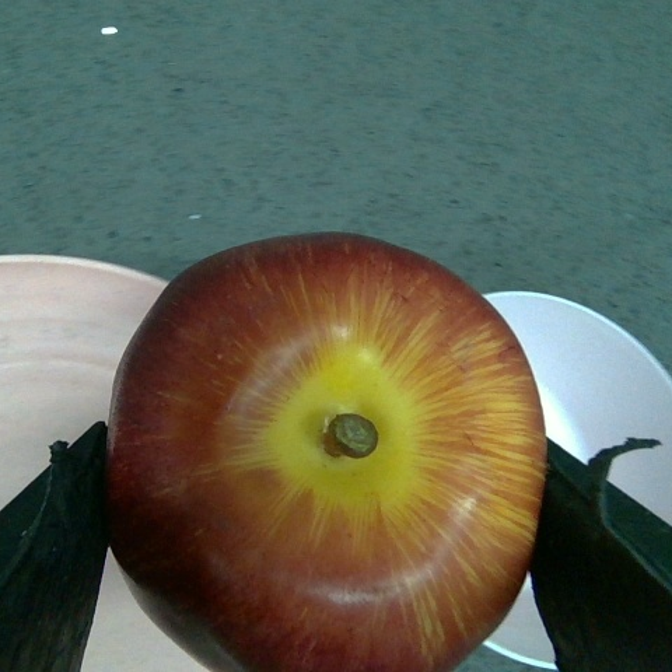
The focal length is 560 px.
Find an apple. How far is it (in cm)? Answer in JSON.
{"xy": [328, 444], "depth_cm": 7.7}
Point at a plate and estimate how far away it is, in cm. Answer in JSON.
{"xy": [608, 392], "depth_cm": 21.1}
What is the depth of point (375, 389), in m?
0.081
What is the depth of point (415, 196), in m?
0.265
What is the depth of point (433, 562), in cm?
7.4
